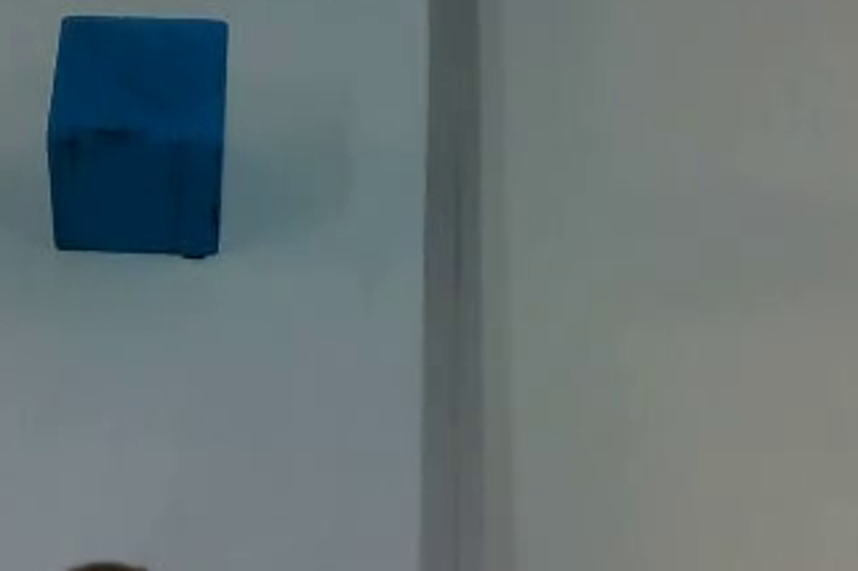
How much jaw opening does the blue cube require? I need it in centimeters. 4.8 cm
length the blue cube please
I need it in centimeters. 6.8 cm
